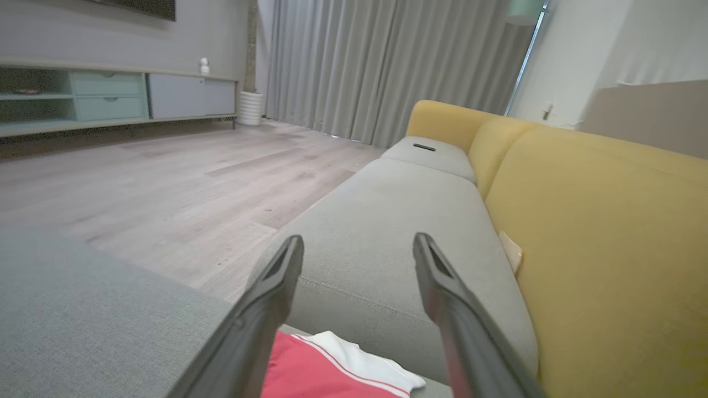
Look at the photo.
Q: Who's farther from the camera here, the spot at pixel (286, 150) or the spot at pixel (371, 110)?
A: The spot at pixel (371, 110)
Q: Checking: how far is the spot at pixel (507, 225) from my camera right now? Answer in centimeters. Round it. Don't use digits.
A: Ninety-one centimetres
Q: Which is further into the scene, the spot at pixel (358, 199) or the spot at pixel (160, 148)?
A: The spot at pixel (160, 148)
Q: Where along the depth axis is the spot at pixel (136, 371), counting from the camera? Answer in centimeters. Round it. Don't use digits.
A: Twenty-five centimetres
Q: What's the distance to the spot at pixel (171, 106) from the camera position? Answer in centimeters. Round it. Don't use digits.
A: Two hundred eleven centimetres
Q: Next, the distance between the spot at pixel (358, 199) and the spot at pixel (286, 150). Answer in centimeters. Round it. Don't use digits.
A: One hundred ninety-two centimetres
